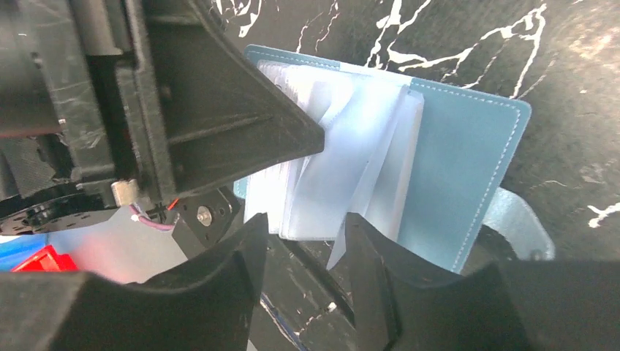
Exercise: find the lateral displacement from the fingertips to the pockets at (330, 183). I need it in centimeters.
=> 1.9 centimeters right, approximately.
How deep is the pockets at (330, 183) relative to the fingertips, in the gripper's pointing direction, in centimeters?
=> That'd be 2.9 centimeters.
